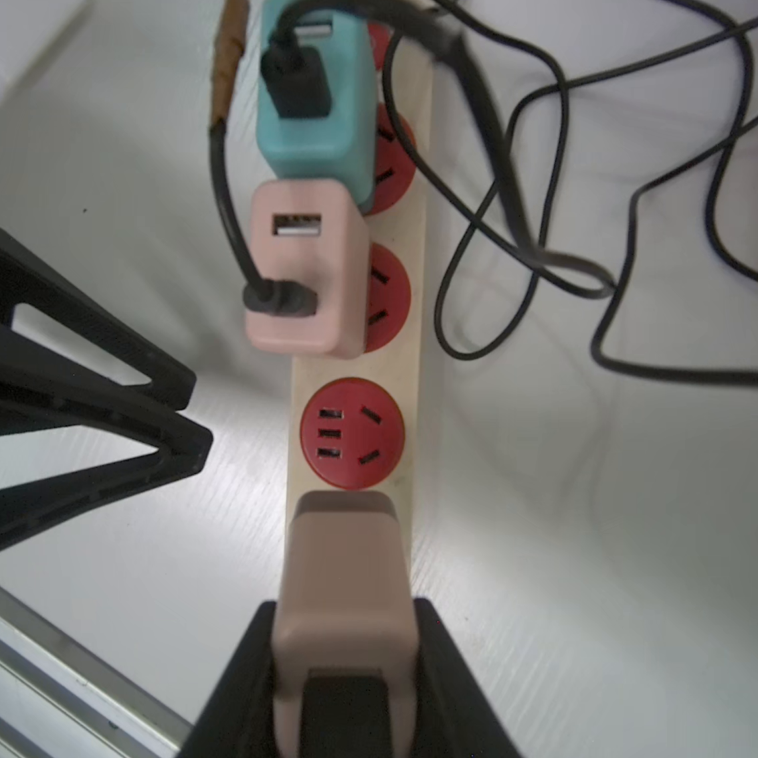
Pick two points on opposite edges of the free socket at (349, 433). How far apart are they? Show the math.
Real size ~ 3.7 cm
Opposite edges: (302, 450), (402, 416)
Size in pixels = sqrt((402 - 302)**2 + (450 - 416)**2) = 106 px
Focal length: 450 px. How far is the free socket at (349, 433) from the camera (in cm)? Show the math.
Depth = focal length * real size / size in pixels = 450 * 3.7 / 106 = 15.7 cm
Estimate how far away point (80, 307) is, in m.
0.14
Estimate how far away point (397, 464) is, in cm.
15.5
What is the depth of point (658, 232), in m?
0.17
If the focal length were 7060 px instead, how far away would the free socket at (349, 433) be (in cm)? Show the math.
Depth = focal length * real size / size in pixels = 7060 * 3.7 / 106 = 246.4 cm
